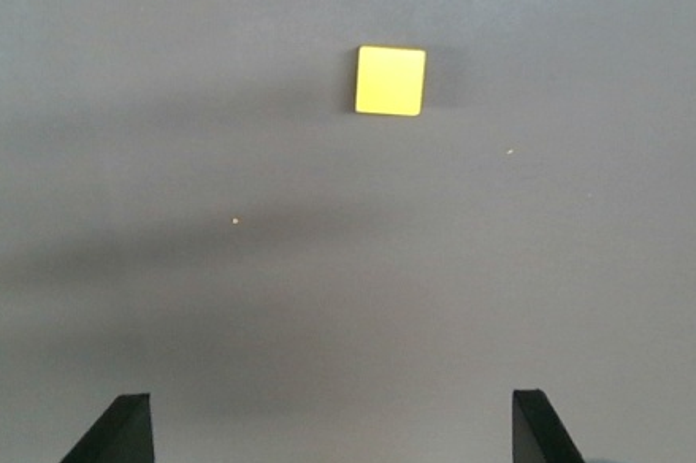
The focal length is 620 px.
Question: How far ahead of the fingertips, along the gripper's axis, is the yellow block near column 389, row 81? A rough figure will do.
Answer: Estimated 31 centimetres.

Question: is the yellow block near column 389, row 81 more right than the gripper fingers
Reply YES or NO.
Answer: YES

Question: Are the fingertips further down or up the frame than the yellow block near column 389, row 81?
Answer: In the frame, the fingertips appear further down.

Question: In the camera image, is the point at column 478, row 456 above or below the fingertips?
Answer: In the camera image, the point at column 478, row 456 is below the fingertips.

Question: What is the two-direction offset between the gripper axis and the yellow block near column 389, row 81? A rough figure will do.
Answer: Shift 3 centimetres to the right and 10 centimetres up.

